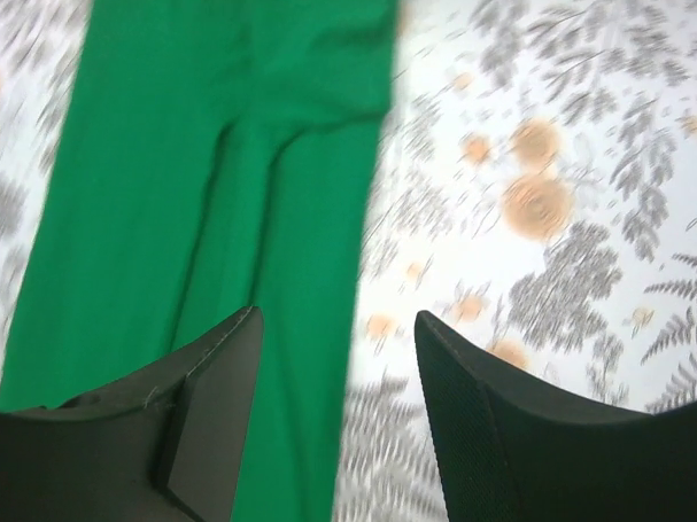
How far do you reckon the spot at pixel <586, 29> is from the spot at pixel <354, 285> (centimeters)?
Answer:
23.2 cm or so.
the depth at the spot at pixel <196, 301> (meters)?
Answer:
Maybe 0.293 m.
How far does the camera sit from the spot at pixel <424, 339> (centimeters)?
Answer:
Its depth is about 12.9 cm.
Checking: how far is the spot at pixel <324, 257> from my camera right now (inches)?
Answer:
11.4 in.
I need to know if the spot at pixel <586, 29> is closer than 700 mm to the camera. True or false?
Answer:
True
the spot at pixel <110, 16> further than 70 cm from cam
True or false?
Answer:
False
